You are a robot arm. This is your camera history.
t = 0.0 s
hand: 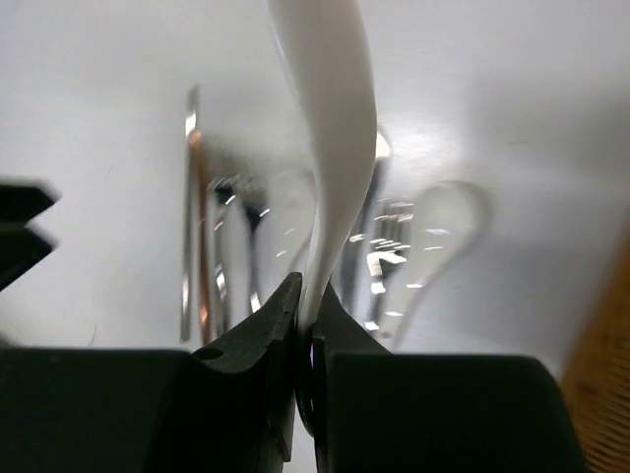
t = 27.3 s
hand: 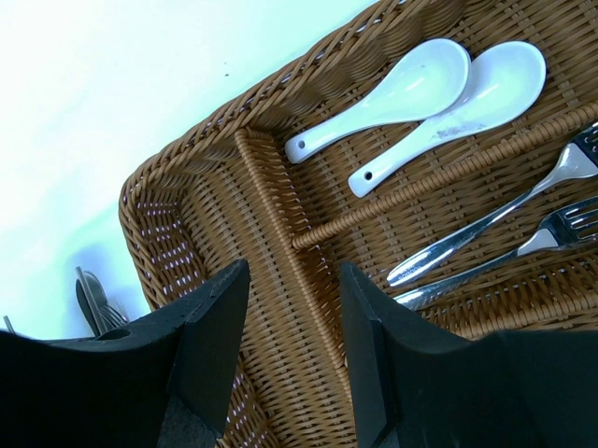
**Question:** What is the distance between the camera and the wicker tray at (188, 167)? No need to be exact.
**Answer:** 0.29 m

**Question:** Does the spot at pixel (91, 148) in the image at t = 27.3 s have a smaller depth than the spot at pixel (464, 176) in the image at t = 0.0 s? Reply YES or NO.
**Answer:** NO

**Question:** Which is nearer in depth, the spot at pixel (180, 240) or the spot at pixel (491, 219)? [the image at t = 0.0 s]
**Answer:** the spot at pixel (491, 219)

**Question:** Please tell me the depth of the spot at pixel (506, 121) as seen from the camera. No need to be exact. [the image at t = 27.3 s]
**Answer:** 0.22 m

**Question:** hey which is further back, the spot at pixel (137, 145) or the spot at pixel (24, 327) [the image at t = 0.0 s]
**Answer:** the spot at pixel (24, 327)

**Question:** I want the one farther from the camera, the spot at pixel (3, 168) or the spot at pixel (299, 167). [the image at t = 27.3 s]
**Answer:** the spot at pixel (3, 168)

